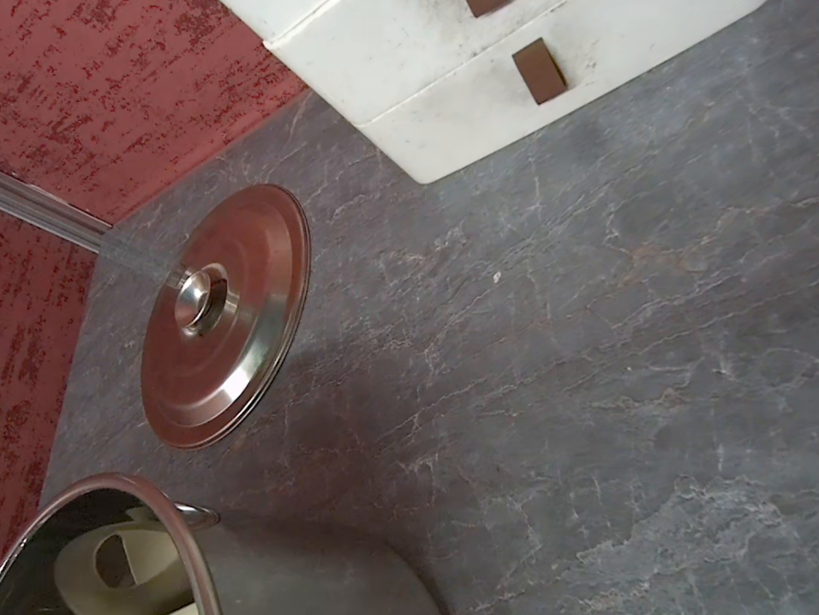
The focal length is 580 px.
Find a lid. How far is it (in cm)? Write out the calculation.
Position in the image: (224, 323)
Edges: (164, 440), (288, 192)
Span in pixels = sqrt((288 - 164)**2 + (440 - 192)**2) = 277 px
Physical span ~ 25.9 cm
Distance from the camera = focal length * physical span / span in pixels = 580 * 25.9 / 277 = 54.2 cm
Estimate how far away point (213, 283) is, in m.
0.571
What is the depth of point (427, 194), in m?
0.458
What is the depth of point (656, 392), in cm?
30.6
